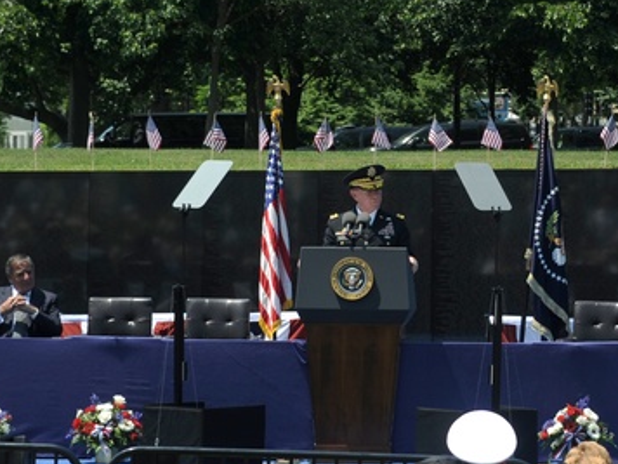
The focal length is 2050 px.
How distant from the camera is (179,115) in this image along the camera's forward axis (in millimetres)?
42629

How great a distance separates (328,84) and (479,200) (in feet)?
96.6

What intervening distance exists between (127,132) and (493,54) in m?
7.60

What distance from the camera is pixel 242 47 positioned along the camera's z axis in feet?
126

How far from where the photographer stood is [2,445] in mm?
10876

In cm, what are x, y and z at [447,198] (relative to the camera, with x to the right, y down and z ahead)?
(148, -35, 2199)

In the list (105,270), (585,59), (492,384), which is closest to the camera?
(492,384)

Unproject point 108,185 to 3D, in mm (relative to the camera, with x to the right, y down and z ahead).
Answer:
(-2160, -505, 22251)

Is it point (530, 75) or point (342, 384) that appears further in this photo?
point (530, 75)

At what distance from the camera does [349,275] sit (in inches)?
553

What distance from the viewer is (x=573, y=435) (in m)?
13.9

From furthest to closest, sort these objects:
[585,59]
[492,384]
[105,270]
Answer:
1. [585,59]
2. [105,270]
3. [492,384]

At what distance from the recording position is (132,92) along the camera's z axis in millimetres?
41452

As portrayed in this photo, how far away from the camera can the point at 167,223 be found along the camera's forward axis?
22155mm

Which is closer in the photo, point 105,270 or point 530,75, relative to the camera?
point 105,270

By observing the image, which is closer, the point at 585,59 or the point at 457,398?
the point at 457,398

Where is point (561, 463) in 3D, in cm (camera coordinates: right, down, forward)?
(101, 92, 815)

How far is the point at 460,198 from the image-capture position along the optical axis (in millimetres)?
22017

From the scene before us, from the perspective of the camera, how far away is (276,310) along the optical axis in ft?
51.0

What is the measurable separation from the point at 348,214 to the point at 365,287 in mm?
1583

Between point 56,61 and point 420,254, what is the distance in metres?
18.2

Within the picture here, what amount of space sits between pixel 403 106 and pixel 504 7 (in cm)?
1172

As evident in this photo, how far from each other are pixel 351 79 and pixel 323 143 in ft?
54.1
